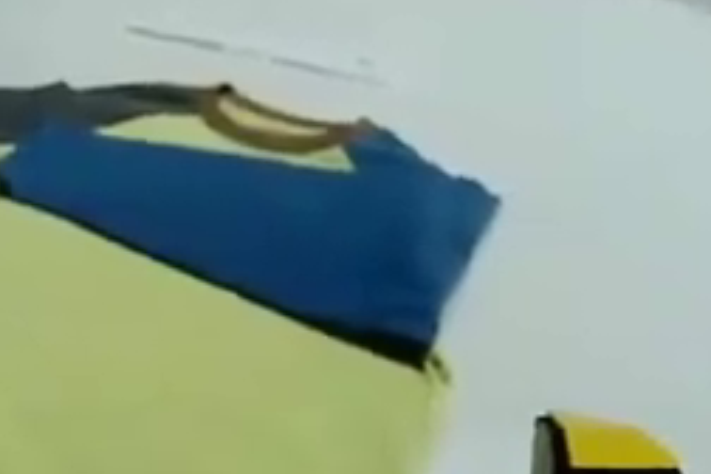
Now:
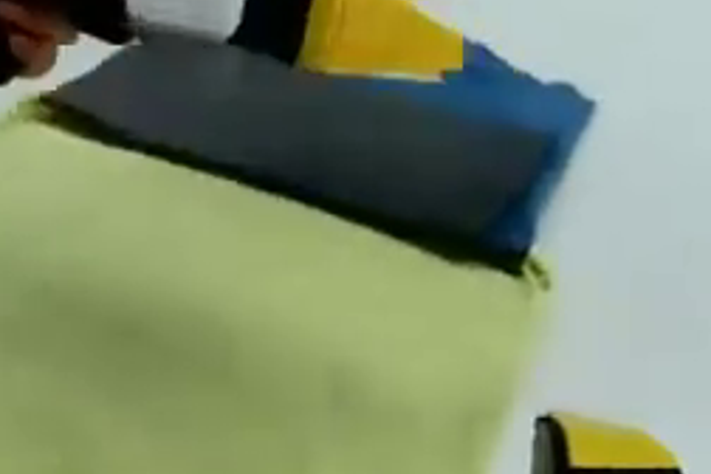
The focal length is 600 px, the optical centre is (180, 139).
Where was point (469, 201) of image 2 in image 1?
[373, 294]
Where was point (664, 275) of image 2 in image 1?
[557, 366]
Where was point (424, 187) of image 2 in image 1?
[334, 278]
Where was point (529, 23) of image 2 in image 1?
[440, 110]
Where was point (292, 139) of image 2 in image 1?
[208, 221]
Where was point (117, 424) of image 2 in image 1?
out of view
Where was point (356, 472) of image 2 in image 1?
out of view
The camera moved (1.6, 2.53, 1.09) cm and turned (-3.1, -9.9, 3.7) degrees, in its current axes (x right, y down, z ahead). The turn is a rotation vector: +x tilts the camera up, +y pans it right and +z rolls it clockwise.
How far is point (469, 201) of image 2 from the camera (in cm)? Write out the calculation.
Match in image 1: (373, 294)
Lens distortion: too large to triangulate
Depth ≈ 25.0 cm
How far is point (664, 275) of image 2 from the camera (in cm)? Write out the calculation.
Match in image 1: (557, 366)
Lens distortion: too large to triangulate
Depth ≈ 19.0 cm
